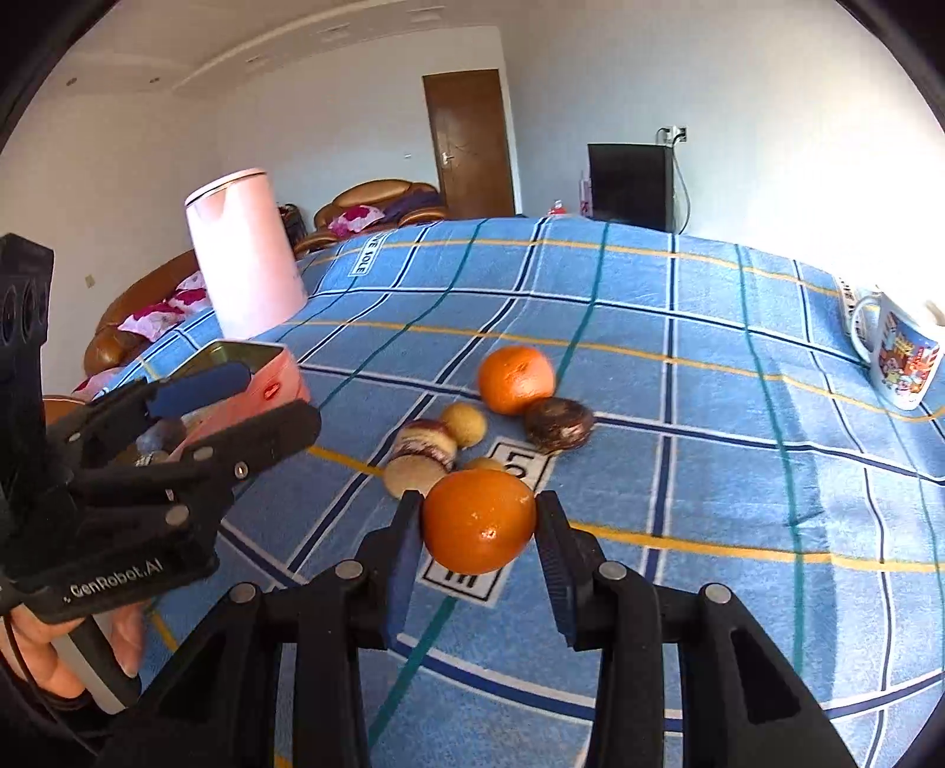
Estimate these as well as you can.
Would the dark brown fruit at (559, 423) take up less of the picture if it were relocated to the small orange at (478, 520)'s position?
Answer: no
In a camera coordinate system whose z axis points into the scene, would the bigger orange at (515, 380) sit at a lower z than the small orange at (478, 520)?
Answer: no
